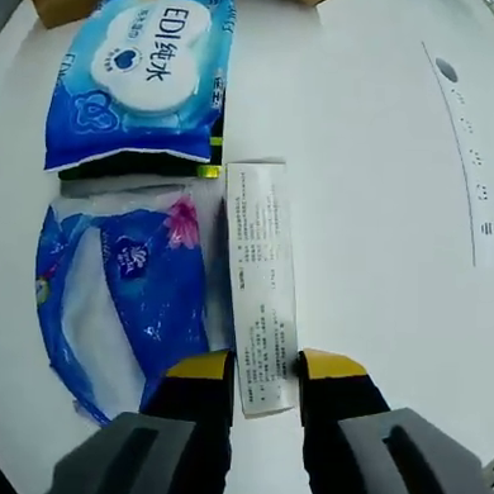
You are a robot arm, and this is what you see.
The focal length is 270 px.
Input: If the camera panned left, would the soft blue tissue pack's distance from the centre of the view grow?
Output: No
Input: If the camera were level and pointing due south, would the soft blue tissue pack be toward the west or east?
Output: East
